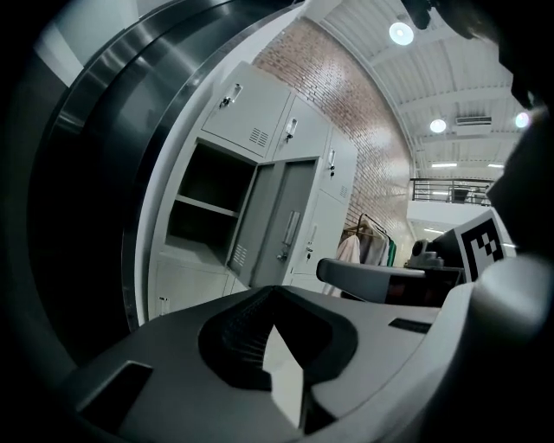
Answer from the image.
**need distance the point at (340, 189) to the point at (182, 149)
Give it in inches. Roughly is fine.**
31 inches

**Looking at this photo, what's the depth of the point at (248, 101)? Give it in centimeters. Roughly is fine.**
41 centimeters

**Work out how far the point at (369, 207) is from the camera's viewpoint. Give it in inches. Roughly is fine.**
68 inches

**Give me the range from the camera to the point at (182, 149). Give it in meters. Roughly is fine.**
0.34 meters

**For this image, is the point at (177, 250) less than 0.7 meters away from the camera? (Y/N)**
Y

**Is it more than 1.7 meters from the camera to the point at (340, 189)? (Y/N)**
N

